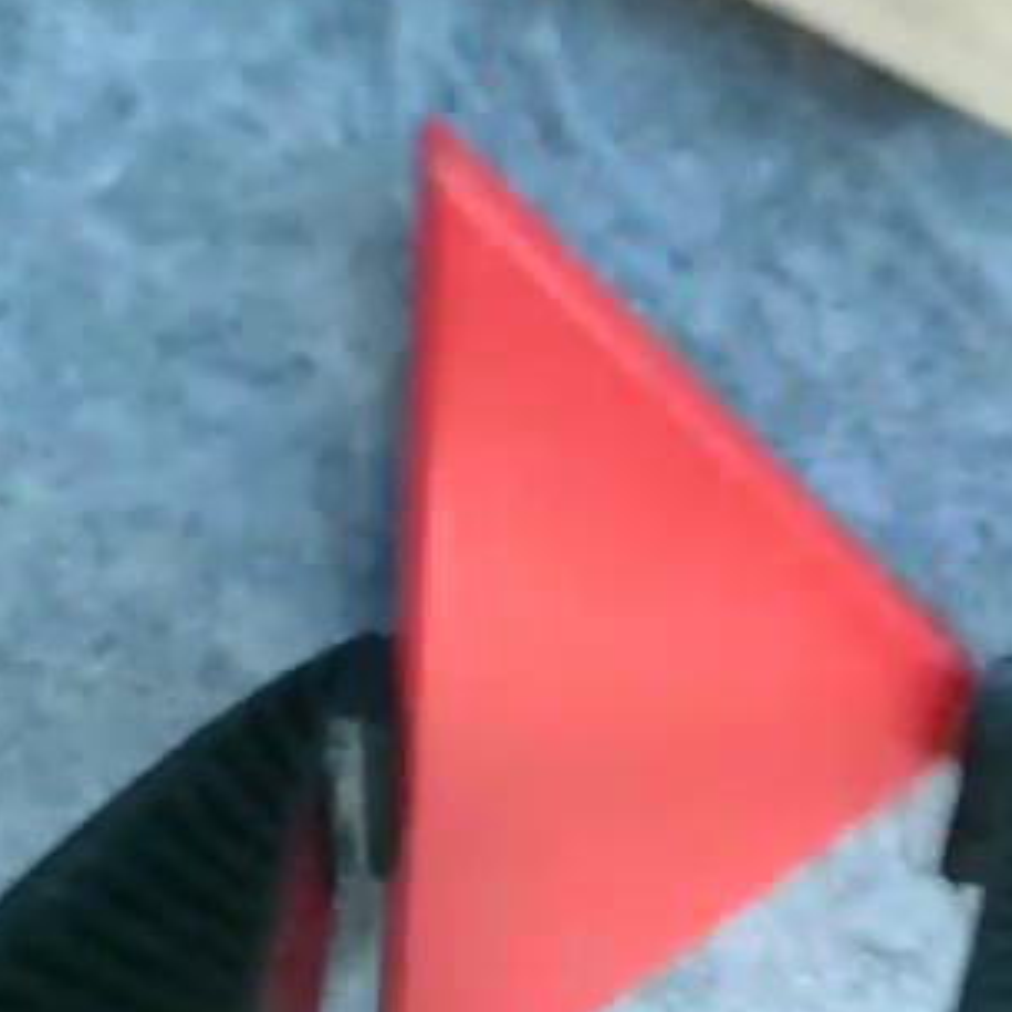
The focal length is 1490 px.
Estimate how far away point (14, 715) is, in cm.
12.9
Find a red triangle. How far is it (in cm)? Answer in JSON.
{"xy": [665, 685], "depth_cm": 10.8}
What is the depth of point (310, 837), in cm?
10.3
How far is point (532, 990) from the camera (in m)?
0.120
